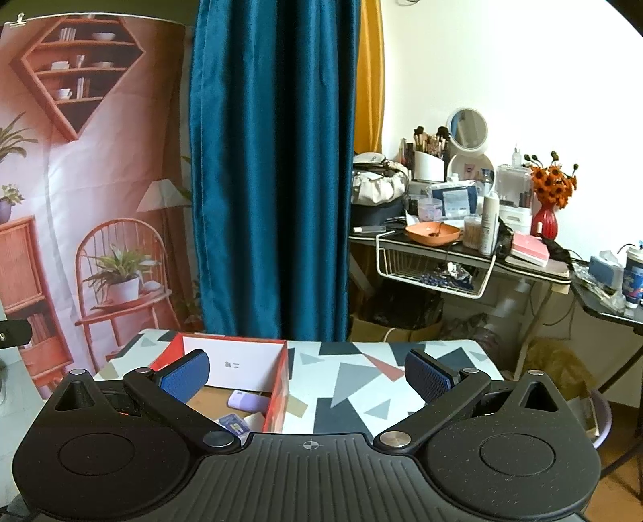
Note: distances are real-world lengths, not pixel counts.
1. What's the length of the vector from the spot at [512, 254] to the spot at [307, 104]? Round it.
Approximately 65 cm
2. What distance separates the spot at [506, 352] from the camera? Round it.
Approximately 117 cm
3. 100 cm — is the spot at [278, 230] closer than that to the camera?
Yes
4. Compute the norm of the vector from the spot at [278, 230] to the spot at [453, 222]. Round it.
Approximately 56 cm
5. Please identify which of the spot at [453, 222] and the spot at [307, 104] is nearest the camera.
The spot at [307, 104]
